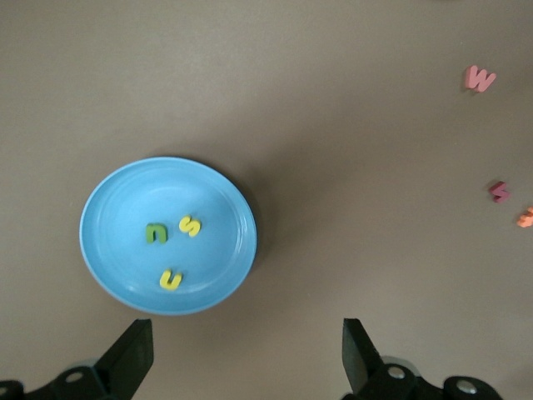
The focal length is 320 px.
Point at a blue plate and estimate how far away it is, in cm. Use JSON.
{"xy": [161, 191], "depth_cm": 37.2}
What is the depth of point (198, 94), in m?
0.351
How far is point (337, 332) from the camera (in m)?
0.471
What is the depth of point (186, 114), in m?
0.355
